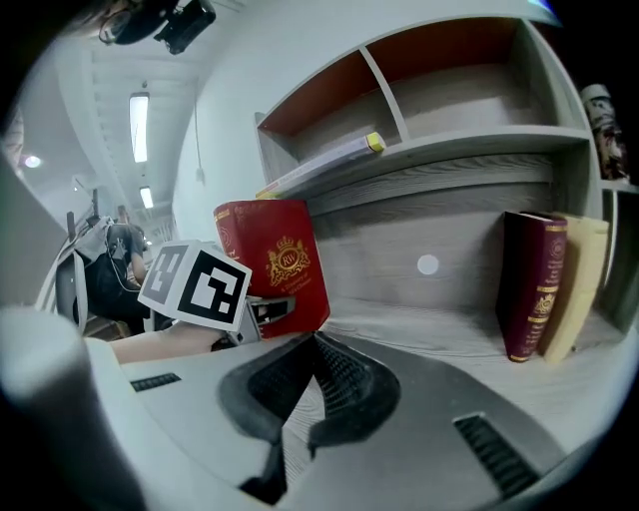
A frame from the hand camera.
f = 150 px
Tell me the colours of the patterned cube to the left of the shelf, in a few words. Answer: Black and white
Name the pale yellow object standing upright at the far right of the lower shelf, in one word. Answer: Book
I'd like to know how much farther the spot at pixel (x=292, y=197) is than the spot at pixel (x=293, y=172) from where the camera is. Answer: Around 0.12 m.
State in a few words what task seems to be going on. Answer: Placing books on a shelf
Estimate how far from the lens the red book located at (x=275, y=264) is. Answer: Around 0.23 m.
